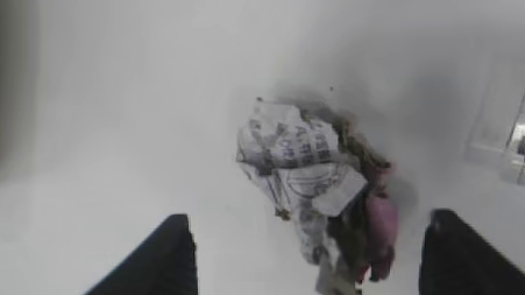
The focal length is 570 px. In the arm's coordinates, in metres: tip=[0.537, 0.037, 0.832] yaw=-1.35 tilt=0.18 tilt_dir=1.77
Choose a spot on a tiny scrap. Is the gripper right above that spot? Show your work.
Tiny scrap: at (317, 170)
Spot straight below the gripper: (321, 170)
Gap right in the picture: about -0.002 m
Gap up in the picture: about -0.004 m
Picture right, in the arm's axes = (cos(yaw), sin(yaw)) = (cos(-1.35), sin(-1.35)) = (0.219, -0.976)
Picture up, in the arm's axes = (-sin(yaw), cos(yaw)) = (0.976, 0.219)
Move = gap right * picture right + gap up * picture up = -0.002 * (0.219, -0.976) + (-0.004) * (0.976, 0.219) = (-0.004, 0.001) m
New position = tip + move = (0.537, 0.037) + (-0.004, 0.001) = (0.533, 0.038) m
Length of the move = sqrt((-0.004)^2 + 0.001^2) = 0.004 m
Lined up (within 0.02 m)? 0.004 < 0.02, so yes
